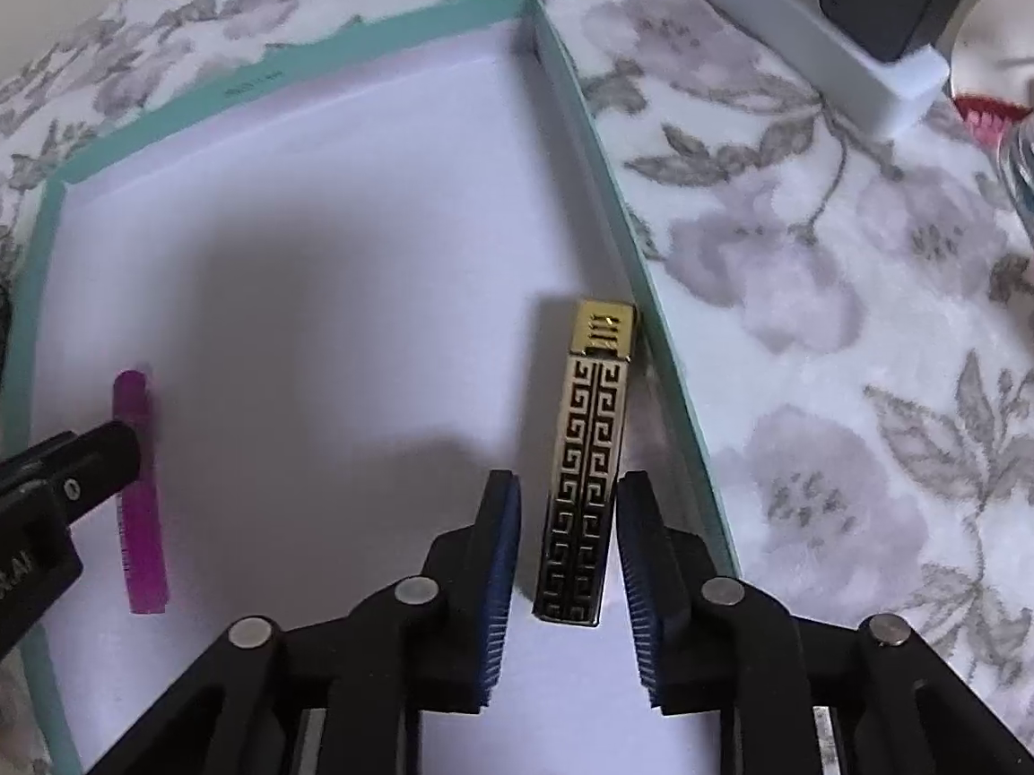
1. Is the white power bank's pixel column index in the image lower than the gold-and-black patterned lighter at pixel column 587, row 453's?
no
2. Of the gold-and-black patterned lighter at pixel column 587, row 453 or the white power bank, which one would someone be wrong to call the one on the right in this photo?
the gold-and-black patterned lighter
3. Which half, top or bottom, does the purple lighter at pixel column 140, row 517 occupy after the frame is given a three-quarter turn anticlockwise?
top
